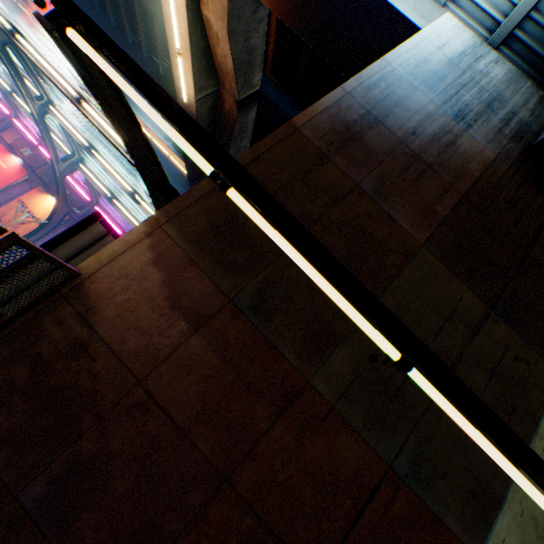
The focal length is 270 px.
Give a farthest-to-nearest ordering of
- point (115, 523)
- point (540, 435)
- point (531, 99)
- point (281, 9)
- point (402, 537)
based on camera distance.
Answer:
point (281, 9) → point (531, 99) → point (540, 435) → point (402, 537) → point (115, 523)

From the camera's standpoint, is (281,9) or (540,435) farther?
(281,9)

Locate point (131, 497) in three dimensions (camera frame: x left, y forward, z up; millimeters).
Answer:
(1542, 2982, -2474)

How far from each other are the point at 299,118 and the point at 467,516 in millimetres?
6504

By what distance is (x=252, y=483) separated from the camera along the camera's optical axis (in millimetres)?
3221

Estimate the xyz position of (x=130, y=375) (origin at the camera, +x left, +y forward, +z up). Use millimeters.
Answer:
(1729, 3322, -1261)

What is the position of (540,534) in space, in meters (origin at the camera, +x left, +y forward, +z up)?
(-3.58, 3.63, -3.50)

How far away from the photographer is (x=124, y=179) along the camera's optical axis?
9.49 m

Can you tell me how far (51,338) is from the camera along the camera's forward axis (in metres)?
3.29

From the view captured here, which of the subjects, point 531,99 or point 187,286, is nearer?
point 187,286

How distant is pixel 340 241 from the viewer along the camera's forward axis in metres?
4.40

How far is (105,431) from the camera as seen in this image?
312cm

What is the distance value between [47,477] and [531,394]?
21.5 ft

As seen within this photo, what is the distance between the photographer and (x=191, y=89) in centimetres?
1258

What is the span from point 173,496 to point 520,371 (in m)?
5.26

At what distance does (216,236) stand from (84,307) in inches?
75.8

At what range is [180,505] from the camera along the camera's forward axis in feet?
9.97

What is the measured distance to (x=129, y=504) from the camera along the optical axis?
9.72 feet

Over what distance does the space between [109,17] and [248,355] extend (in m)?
27.3

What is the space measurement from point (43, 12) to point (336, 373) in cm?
3995

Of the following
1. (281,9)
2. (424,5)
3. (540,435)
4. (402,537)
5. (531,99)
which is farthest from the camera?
(281,9)

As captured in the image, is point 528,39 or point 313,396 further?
point 528,39

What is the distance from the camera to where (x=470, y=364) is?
4176 mm
